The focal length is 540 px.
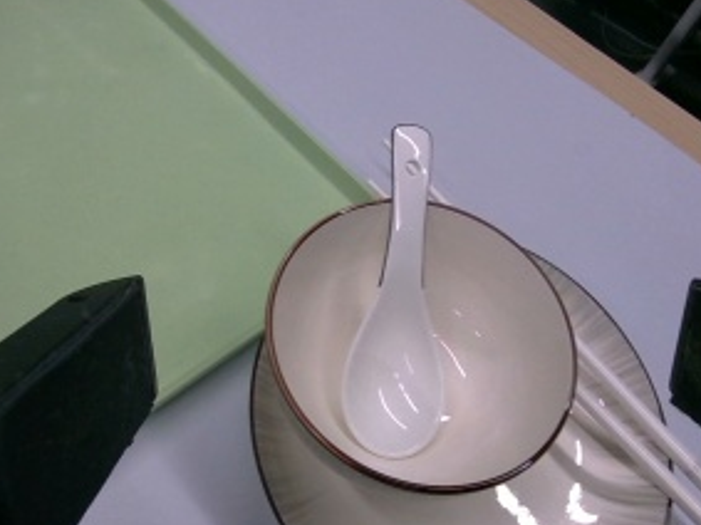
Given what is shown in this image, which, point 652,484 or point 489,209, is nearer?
point 652,484

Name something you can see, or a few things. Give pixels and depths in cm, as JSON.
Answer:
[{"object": "plate", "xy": [533, 523], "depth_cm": 22.0}, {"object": "white spoon", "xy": [395, 375], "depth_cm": 22.3}]

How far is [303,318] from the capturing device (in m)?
0.214

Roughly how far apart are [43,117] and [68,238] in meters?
0.089

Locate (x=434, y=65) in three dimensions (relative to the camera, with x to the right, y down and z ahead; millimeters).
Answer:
(64, -148, 403)

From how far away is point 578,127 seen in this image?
0.388 m

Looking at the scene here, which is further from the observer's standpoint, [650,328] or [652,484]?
[650,328]

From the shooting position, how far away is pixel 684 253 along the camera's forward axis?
333mm

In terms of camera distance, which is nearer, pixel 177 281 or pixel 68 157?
pixel 177 281

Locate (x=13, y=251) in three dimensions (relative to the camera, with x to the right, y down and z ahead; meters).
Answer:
(-0.160, -0.005, 0.259)

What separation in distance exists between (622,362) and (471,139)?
17.7 cm

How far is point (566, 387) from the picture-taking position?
7.41 inches

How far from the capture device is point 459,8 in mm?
456

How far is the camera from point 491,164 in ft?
1.152

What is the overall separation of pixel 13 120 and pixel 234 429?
21.7 cm

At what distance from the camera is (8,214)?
0.885 feet

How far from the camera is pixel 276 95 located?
0.355m

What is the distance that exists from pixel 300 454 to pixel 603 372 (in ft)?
0.480
